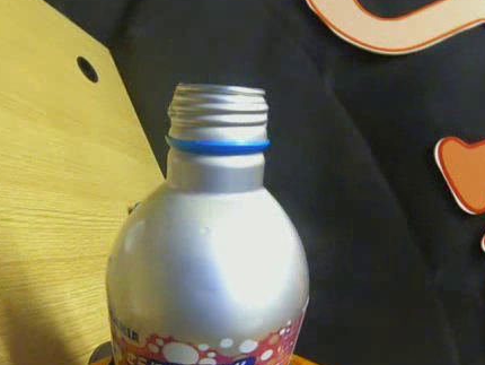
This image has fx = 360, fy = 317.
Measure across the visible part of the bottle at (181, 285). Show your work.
Actual span: about 5.7 cm
Edges: (106, 285), (308, 285)
Span in pixels = 308 - 106 = 202 px
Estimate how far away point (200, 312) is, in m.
0.085
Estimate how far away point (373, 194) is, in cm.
41.9
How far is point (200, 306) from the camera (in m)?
0.085
